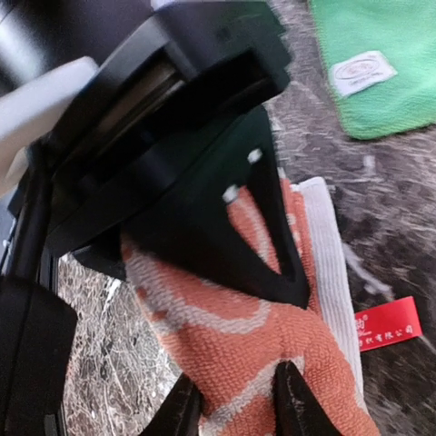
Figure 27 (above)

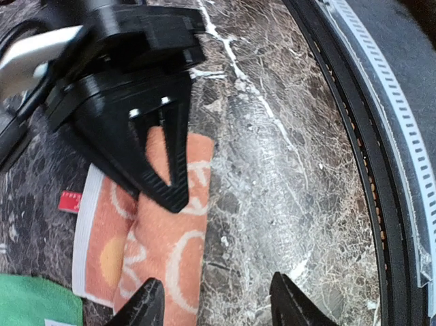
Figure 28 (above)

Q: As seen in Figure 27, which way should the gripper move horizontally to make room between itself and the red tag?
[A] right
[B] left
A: [B]
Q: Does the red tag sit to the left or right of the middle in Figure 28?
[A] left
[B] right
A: [A]
